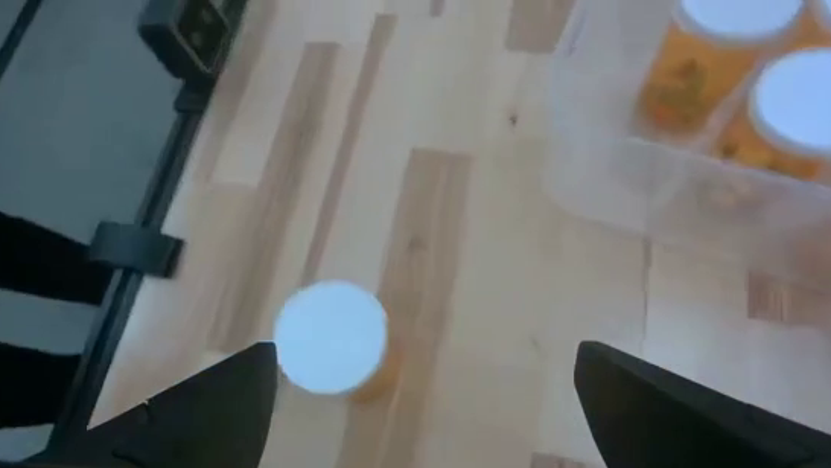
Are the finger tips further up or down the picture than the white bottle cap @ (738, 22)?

Down

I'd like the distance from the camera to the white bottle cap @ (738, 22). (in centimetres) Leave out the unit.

20.2

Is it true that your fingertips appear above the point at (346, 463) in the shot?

Yep

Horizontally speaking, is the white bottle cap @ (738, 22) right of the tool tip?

Yep

